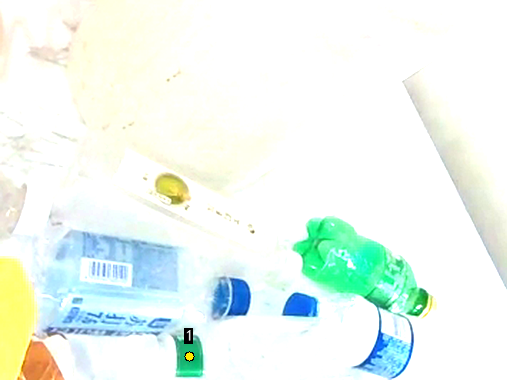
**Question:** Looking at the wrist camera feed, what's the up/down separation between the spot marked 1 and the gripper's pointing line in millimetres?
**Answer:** 245mm down

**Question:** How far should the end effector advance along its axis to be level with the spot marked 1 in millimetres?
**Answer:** 171mm

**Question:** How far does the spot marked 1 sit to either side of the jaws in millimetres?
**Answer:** 81mm to the left

